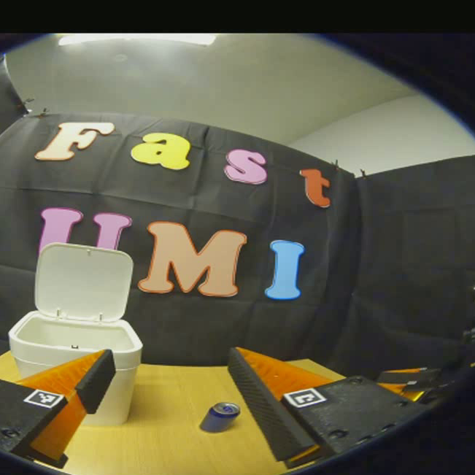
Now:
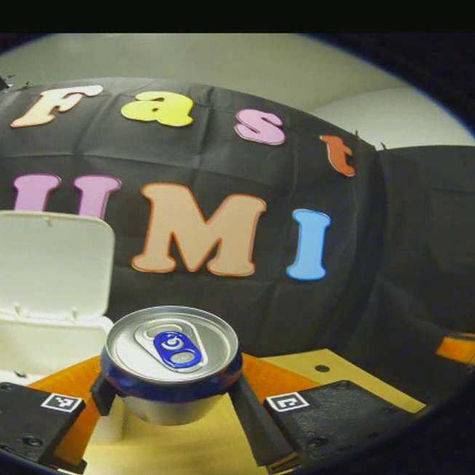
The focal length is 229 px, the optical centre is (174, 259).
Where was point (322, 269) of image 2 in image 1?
[297, 290]
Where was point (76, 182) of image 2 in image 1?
[96, 218]
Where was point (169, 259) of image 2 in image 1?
[168, 282]
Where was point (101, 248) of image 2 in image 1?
[123, 272]
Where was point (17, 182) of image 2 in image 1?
[44, 214]
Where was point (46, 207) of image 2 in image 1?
[70, 237]
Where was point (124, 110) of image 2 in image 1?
[133, 153]
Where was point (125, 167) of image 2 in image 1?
[134, 207]
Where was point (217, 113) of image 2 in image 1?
[210, 155]
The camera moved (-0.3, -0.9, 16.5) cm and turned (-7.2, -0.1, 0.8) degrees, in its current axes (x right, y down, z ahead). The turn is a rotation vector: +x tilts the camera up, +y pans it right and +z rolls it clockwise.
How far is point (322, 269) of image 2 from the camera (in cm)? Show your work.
In image 1: (297, 290)
Lens distortion: too large to triangulate
Estimated depth ≈ 65.5 cm
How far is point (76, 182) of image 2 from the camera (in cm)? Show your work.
In image 1: (96, 218)
Lens distortion: too large to triangulate
Estimated depth ≈ 56.0 cm
